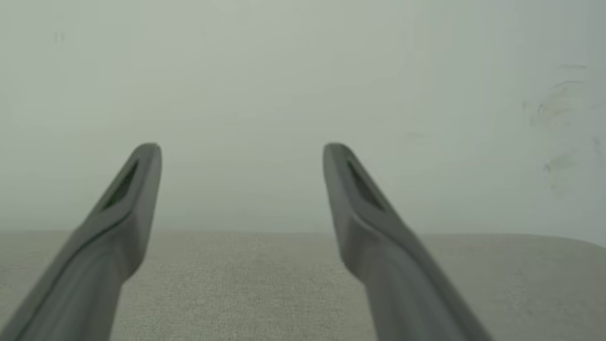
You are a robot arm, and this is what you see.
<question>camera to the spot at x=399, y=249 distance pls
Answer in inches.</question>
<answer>3.1 in</answer>
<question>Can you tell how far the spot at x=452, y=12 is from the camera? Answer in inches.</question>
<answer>22.8 in</answer>
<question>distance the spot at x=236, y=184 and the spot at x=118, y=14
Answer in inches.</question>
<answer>12.9 in</answer>
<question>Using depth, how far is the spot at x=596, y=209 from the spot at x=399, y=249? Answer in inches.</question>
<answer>30.1 in</answer>
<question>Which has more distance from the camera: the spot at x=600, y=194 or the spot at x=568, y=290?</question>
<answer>the spot at x=600, y=194</answer>
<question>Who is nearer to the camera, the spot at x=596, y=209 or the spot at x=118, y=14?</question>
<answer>the spot at x=118, y=14</answer>
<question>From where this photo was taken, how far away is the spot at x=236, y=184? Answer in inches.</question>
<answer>26.4 in</answer>
